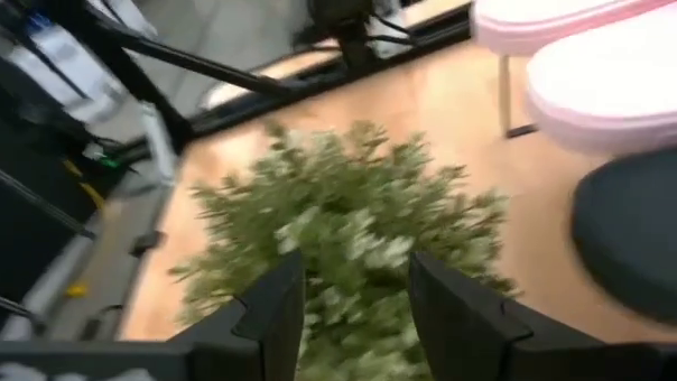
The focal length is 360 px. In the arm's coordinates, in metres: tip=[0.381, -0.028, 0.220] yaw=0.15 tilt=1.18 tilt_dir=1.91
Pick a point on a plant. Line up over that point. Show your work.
Plant: pixel (339, 202)
Going straight down, the gripper lands at: (400, 333)
Offset right in the image ≈ -0.013 m
Offset up in the image ≈ 0.054 m
Image right, in the arm's axes = (cos(yaw), sin(yaw)) = (cos(0.15), sin(0.15)) = (0.989, 0.149)
Image up, in the arm's axes = (-sin(yaw), cos(yaw)) = (-0.149, 0.989)
Move = offset right · image right + offset up · image up = -0.013 · (0.989, 0.149) + 0.054 · (-0.149, 0.989) = (-0.021, 0.051) m
Goal = tip + move = (0.381, -0.028) + (-0.021, 0.051) = (0.360, 0.023) m
Length of the move = √((-0.021)² + 0.051²) = 0.055 m
Lined up before moving (within 0.02 m)? 0.055 ≥ 0.02, so no
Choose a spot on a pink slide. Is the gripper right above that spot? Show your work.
Pink slide: pixel (603, 73)
Going straight down, the gripper lands at: (400, 333)
Offset right in the image ≈ 0.118 m
Offset up in the image ≈ 0.100 m
Image right, in the arm's axes = (cos(yaw), sin(yaw)) = (cos(0.15), sin(0.15)) = (0.989, 0.149)
Image up, in the arm's axes = (-sin(yaw), cos(yaw)) = (-0.149, 0.989)
Move = offset right · image right + offset up · image up = 0.118 · (0.989, 0.149) + 0.100 · (-0.149, 0.989) = (0.102, 0.116) m
Goal = tip + move = (0.381, -0.028) + (0.102, 0.116) = (0.483, 0.088) m
Length of the move = √(0.102² + 0.116²) = 0.154 m
Lined up (within 0.02 m)? 0.154 ≥ 0.02, so no
